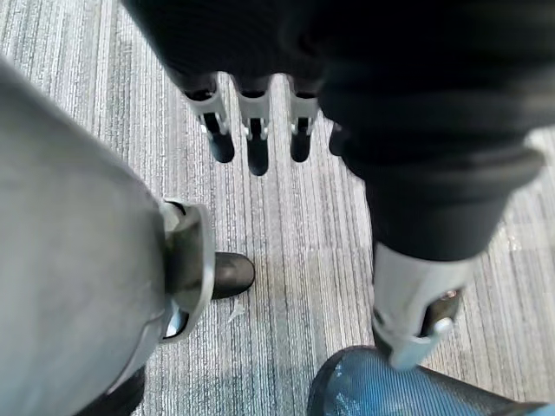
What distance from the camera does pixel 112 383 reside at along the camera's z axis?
8.8cm

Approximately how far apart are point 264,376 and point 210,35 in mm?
430

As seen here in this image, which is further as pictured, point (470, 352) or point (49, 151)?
point (470, 352)

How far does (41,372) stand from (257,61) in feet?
0.321

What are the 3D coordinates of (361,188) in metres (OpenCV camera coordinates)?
(0.141, -0.051, 0.491)

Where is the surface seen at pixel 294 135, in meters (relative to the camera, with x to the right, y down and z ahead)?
(0.006, -0.052, 0.170)

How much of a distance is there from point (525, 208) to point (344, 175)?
41.7 cm

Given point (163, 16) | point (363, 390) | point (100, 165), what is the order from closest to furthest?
point (163, 16) < point (100, 165) < point (363, 390)

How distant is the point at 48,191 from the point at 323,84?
79 millimetres

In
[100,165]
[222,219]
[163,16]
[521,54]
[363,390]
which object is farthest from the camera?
[222,219]

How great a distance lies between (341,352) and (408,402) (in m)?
0.177

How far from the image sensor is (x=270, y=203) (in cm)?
44.6

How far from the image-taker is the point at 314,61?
2.18 inches

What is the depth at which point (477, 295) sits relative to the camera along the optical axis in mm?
490

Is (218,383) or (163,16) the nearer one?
(163,16)

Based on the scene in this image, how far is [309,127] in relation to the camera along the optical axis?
0.525 feet

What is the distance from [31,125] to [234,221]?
1.159 feet

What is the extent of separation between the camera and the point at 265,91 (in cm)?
11.9

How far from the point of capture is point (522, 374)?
18.80 inches

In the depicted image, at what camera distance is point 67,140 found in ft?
0.269

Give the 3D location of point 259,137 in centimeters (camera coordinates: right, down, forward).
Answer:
(-1.6, -4.8, 15.9)

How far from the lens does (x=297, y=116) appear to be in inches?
5.82
